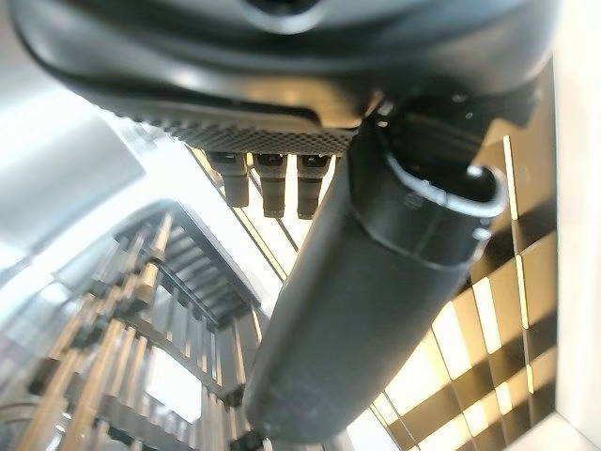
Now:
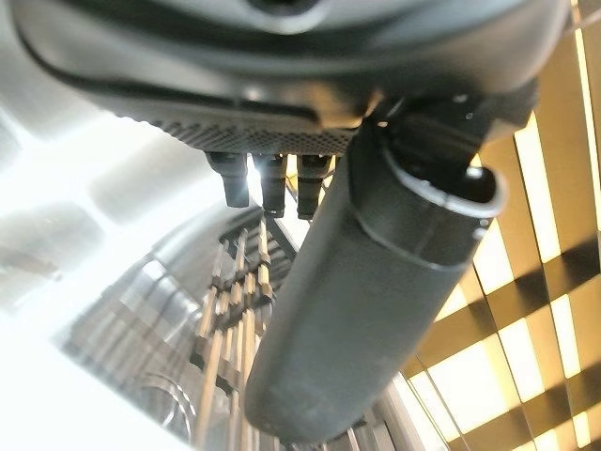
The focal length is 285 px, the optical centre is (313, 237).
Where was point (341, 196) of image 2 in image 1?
on the gripper
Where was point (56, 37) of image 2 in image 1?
on the gripper
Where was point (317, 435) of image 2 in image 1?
on the gripper
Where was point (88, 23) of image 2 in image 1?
on the gripper
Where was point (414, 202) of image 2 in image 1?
on the gripper
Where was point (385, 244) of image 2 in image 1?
on the gripper
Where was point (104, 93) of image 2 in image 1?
on the gripper
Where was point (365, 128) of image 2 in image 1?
on the gripper
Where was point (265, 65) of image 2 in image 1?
on the gripper
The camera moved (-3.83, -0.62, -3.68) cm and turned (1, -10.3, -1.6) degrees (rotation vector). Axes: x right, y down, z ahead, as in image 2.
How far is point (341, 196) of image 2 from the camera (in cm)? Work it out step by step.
Same point in image 1: it moves with the camera, so can't triangulate
Depth by eye ≈ 5.8 cm
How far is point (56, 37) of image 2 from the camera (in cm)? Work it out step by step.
Same point in image 1: it moves with the camera, so can't triangulate
Depth by eye ≈ 4.5 cm
